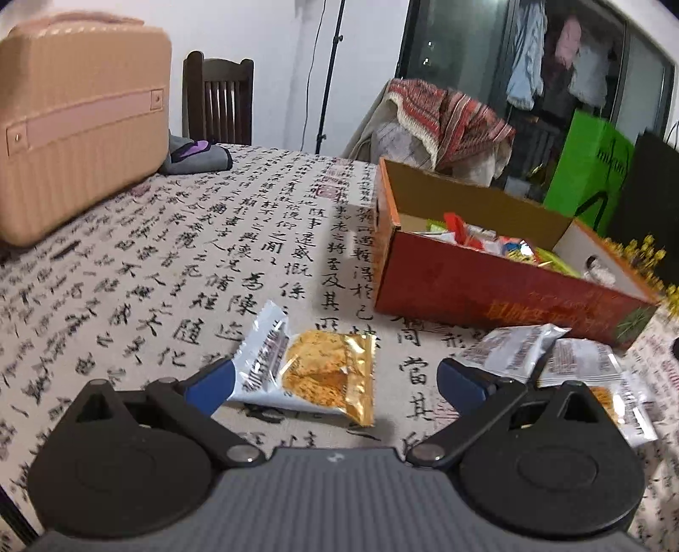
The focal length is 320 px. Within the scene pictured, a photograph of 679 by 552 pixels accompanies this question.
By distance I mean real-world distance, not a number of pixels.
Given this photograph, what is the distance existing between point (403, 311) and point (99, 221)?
0.342 meters

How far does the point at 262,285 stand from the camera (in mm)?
245

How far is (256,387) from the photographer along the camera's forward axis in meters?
0.151

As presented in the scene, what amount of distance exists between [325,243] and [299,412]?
19.0cm

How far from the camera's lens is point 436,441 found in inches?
2.49

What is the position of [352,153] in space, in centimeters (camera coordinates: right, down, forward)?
(5.7, -50.7, 117.9)

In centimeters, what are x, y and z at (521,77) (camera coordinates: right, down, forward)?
(146.5, -163.2, 181.0)

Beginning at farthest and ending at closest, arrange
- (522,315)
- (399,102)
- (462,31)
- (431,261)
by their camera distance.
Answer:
(462,31) → (399,102) → (522,315) → (431,261)

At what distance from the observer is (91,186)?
285 mm

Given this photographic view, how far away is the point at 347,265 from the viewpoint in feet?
0.952

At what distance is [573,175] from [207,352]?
0.697 meters

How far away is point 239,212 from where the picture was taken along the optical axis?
13.70 inches

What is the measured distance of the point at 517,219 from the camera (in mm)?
407

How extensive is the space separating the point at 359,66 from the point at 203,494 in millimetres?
1869

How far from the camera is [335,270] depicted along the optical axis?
11.07 inches

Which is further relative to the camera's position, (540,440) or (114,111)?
(114,111)

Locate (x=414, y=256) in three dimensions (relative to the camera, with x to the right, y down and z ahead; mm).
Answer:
(51, -18, 207)

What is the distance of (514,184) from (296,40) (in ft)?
9.470

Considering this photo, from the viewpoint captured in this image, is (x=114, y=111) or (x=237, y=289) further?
(x=114, y=111)

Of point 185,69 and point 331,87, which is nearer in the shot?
point 185,69

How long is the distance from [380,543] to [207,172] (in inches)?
20.51

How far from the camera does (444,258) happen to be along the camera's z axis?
205 mm

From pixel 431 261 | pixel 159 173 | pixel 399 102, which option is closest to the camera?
pixel 431 261
